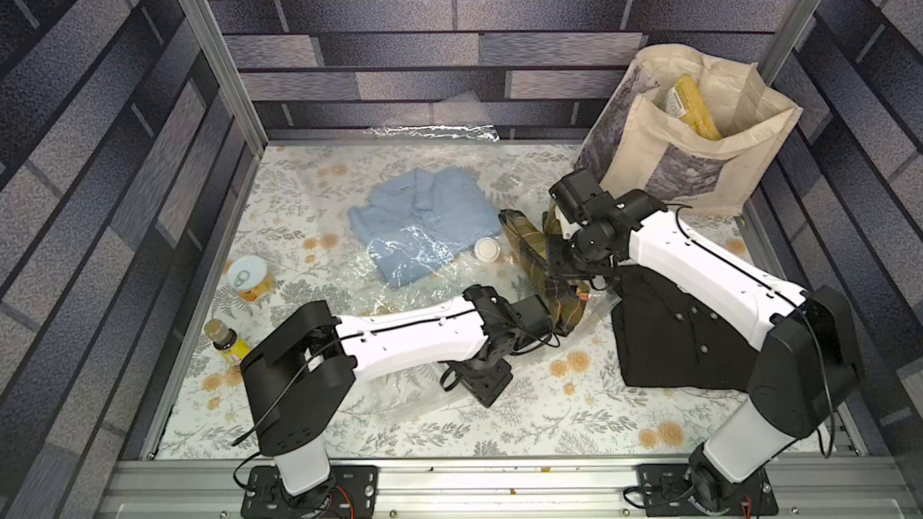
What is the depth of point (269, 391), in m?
0.47
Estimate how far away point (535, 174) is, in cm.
117.7
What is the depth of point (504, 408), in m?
0.84
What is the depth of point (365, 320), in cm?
50.4
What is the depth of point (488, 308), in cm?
60.3
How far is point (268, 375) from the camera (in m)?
0.48
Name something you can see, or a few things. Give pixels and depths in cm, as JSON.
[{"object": "white round tape roll", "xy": [246, 273], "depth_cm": 93.4}]
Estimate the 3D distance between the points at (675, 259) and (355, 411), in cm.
59.7
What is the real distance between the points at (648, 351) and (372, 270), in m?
0.54
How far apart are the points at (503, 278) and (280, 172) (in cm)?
59.7
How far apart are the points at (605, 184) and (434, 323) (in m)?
0.60
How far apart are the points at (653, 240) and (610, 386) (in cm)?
41.2
